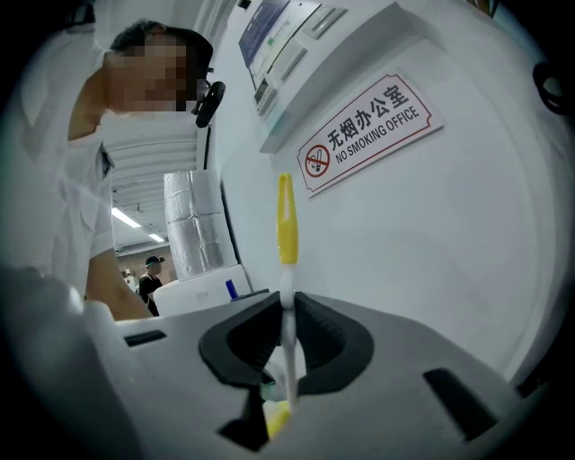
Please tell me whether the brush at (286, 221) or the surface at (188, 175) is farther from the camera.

the surface at (188, 175)

